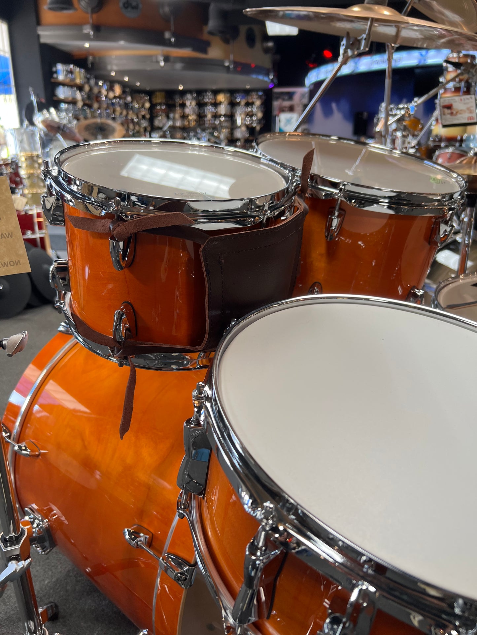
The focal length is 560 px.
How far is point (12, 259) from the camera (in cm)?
58.8
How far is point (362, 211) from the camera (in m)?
0.791
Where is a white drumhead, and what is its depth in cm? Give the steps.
Location: (172, 171)
Edges: (60, 161), (287, 180)
Span in pixels = sqrt((287 - 60)**2 + (180 - 161)**2) = 228 px
Actual span ~ 29.6 cm
Distance from the camera = focal length * actual span / span in pixels = 560 * 29.6 / 228 = 72.7 cm
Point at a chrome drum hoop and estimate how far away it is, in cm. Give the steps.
Location: (149, 203)
Edges: (46, 182), (292, 197)
Span in pixels = sqrt((292 - 46)**2 + (197 - 182)**2) = 246 px
Actual span ~ 26.7 cm
Distance from the camera = focal length * actual span / span in pixels = 560 * 26.7 / 246 = 60.8 cm
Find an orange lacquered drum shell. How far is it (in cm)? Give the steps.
Location: (364, 252)
Edges: (302, 251), (434, 253)
Span in pixels = sqrt((434 - 302)**2 + (253 - 251)**2) = 132 px
Actual span ~ 19.8 cm
Distance from the camera = focal length * actual span / span in pixels = 560 * 19.8 / 132 = 84.0 cm
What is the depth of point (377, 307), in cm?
64.2
